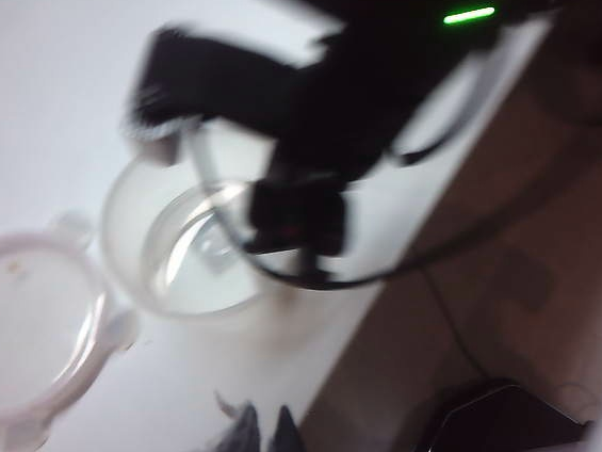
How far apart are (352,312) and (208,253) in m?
0.138

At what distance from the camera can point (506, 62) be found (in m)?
0.498

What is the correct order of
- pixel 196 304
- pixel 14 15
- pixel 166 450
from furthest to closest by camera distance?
pixel 14 15, pixel 196 304, pixel 166 450

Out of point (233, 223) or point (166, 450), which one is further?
point (233, 223)

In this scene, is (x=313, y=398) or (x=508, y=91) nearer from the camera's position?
(x=313, y=398)

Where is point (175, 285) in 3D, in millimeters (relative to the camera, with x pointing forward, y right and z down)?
(426, -110, 52)

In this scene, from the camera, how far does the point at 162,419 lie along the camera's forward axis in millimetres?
386

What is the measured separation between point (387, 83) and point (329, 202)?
64 millimetres

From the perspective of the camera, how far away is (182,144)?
240mm

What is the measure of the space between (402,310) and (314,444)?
36.0 cm

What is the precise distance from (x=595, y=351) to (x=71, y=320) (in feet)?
3.672

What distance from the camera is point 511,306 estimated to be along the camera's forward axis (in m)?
1.141

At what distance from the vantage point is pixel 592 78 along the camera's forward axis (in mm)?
1377

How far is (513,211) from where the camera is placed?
123.5 cm

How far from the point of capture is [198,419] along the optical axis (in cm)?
38.5

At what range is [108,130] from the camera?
0.486 meters

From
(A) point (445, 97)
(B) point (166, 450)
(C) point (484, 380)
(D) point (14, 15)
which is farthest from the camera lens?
(C) point (484, 380)

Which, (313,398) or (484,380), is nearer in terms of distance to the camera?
(313,398)

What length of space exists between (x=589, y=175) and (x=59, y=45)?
1.257 metres

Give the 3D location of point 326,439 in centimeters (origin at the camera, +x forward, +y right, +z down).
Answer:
(105.7, 5.6, 46.9)

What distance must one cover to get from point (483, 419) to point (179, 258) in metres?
0.774

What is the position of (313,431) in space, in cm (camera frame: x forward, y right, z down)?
(106.6, 2.8, 45.4)

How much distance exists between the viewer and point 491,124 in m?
1.338
